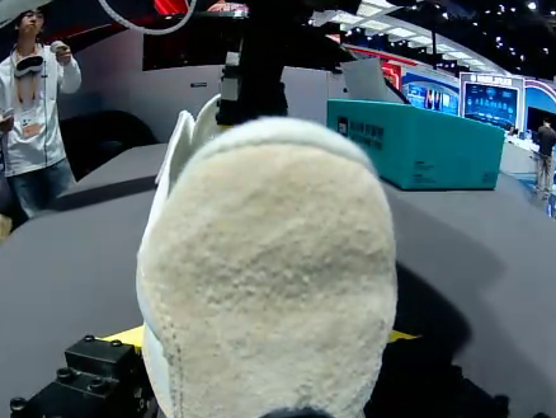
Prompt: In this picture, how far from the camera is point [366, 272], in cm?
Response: Looks like 5.3 cm.

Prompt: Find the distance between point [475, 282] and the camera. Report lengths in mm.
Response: 186 mm or so.

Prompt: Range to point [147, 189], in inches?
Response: About 15.7 in from the camera.

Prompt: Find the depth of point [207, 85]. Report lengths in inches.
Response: It's roughly 88.5 in from the lens.

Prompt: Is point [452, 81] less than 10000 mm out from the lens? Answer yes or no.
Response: yes

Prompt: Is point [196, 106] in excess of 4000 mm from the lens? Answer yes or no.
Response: no

